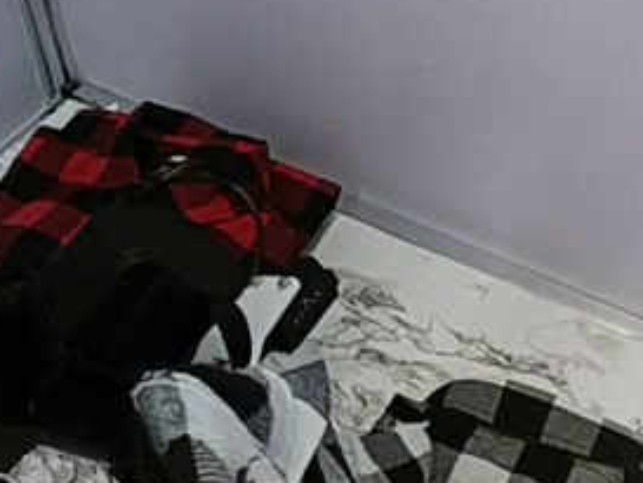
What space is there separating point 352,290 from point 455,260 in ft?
0.304

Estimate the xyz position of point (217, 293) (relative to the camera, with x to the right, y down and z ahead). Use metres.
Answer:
(-0.042, 0.021, 0.329)

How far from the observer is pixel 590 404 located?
0.584 metres

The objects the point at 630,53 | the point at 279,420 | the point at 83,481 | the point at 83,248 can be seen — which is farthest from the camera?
the point at 83,481

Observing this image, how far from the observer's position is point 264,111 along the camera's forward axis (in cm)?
74.2

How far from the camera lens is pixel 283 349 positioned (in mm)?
436

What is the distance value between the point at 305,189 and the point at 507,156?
170 millimetres

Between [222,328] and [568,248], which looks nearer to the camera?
[222,328]

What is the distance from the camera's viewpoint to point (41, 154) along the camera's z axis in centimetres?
69.3

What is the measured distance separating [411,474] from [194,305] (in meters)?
0.282

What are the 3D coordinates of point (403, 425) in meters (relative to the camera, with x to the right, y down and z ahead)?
(0.060, 0.130, 0.569)

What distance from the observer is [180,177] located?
2.101 feet

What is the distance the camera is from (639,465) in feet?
1.738

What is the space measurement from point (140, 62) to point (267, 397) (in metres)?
0.716

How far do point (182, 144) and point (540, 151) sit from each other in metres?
0.300

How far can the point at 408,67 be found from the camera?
2.006ft

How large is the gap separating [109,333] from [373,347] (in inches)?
12.93

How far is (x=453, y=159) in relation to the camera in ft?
2.132

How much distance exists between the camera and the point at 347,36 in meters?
0.627

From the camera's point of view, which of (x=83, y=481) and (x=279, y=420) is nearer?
(x=279, y=420)

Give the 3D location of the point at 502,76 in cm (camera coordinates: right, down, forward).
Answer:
(13.3, -11.6, 57.1)

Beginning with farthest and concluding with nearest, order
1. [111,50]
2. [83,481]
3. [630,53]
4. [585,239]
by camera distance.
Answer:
[111,50]
[585,239]
[83,481]
[630,53]
